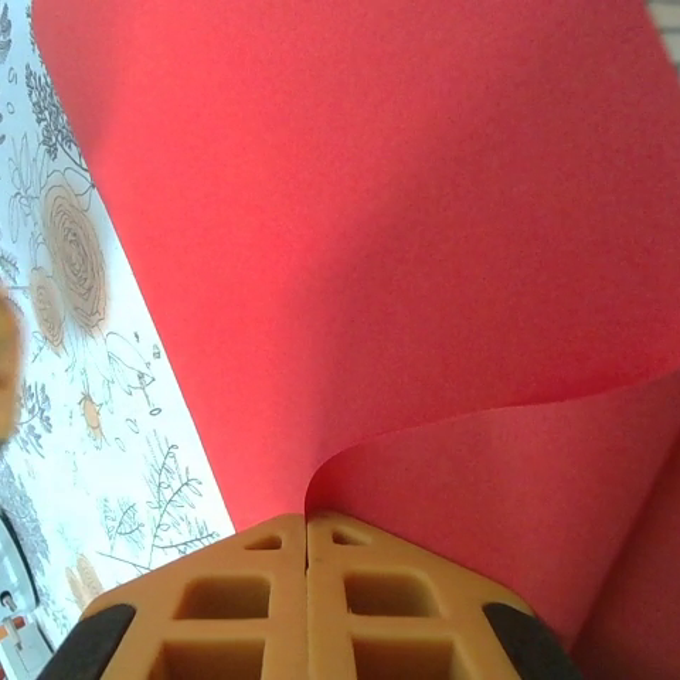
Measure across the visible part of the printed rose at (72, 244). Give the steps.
Real size: about 3.9 cm
Opposite edges: (59, 185), (93, 331)
Apparent size = sqrt((93 - 59)^2 + (331 - 185)^2) = 150 px
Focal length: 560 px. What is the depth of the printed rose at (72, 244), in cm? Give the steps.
Depth = focal length * real size / apparent size = 560 * 3.9 / 150 = 14.6 cm
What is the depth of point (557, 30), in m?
0.046
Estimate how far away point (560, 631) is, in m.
0.064
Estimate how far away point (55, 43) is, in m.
0.115
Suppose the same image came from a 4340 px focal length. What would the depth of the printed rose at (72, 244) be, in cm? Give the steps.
Depth = focal length * real size / apparent size = 4340 * 3.9 / 150 = 112.8 cm
